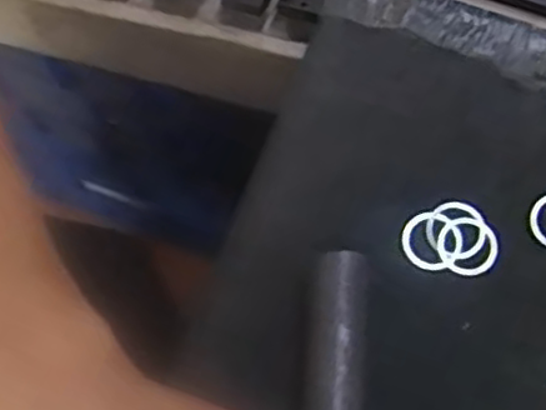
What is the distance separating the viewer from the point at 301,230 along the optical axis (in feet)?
1.173

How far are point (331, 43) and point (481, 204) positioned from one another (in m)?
0.104

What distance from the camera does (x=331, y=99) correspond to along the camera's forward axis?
15.06 inches

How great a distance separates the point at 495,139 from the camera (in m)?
0.370

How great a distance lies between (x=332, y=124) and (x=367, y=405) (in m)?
0.126

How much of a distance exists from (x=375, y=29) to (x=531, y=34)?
2.93 inches

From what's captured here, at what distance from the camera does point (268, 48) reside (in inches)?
21.58

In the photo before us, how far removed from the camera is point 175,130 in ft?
2.670

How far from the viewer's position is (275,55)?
0.549 metres

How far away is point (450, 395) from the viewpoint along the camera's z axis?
0.329 metres

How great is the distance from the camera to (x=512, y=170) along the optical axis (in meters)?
0.363

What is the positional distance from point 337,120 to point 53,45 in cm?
31.1

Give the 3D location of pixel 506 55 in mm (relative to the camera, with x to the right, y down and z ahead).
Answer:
(110, -70, 385)

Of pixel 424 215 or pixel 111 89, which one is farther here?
pixel 111 89

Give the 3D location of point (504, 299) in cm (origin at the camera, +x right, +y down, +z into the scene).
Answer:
(9.6, 3.9, 34.4)

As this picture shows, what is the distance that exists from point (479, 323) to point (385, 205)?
64mm

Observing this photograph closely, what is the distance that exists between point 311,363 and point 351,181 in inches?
3.50

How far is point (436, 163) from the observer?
368mm

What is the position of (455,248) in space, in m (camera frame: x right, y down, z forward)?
(0.078, 0.018, 0.353)
